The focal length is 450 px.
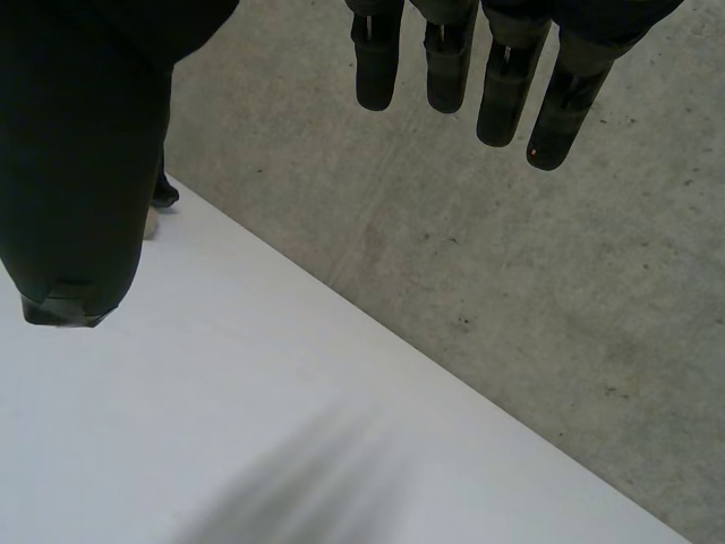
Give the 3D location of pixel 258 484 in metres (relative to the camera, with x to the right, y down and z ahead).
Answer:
(-0.068, 0.147, 0.302)

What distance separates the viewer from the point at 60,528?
0.728ft

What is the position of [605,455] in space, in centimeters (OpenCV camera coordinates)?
(32.3, 24.4, 57.9)

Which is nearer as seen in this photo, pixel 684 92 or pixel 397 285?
pixel 684 92

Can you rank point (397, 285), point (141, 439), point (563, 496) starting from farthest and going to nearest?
point (397, 285) > point (563, 496) > point (141, 439)

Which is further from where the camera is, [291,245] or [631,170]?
[291,245]

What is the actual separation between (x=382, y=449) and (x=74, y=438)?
0.799 feet

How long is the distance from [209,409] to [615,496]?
52.0cm

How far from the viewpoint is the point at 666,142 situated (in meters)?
0.525

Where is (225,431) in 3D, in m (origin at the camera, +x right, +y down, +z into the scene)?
(-0.099, 0.121, 0.331)

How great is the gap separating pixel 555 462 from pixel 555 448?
0.044 metres

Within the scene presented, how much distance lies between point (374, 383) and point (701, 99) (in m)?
0.497

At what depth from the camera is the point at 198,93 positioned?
800 millimetres

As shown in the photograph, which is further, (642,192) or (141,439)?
(642,192)

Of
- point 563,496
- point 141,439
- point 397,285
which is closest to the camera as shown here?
point 141,439

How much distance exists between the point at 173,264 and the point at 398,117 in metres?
0.375

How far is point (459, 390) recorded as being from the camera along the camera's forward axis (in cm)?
61.1

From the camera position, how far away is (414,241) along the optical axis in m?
0.662

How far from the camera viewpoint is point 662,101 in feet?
1.717

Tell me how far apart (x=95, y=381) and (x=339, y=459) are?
193 mm

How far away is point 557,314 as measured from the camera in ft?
1.933

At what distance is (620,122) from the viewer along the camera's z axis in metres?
0.543

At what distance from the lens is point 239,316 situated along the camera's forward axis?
48.9cm
